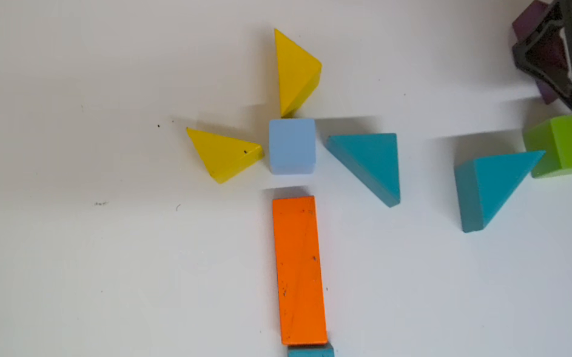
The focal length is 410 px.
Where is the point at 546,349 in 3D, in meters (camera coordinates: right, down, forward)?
(0.154, 0.098, 0.277)

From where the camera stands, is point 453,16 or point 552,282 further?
point 453,16

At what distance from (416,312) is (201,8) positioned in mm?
259

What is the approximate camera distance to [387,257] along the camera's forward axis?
28.6cm

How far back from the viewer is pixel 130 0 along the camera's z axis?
31.9 centimetres

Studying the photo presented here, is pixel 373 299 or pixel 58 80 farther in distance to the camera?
pixel 58 80

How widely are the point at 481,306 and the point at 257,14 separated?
244 millimetres

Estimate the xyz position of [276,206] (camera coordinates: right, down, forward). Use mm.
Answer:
(-8, 18, 278)

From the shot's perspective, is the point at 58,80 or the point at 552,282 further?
the point at 58,80

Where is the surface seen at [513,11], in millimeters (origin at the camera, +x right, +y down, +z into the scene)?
(151, -107, 313)

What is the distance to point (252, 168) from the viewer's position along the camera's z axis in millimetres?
297

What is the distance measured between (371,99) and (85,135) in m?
0.218

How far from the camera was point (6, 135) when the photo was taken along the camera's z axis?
302 mm

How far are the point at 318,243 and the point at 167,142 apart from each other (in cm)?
13.1

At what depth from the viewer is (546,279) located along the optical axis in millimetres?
284

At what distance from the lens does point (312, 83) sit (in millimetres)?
287

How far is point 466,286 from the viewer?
0.928 ft

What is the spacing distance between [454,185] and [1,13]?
0.384 meters

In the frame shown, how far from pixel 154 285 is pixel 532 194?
0.258 metres

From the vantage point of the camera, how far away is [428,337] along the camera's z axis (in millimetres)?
278

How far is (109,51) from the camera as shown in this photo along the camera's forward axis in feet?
1.025
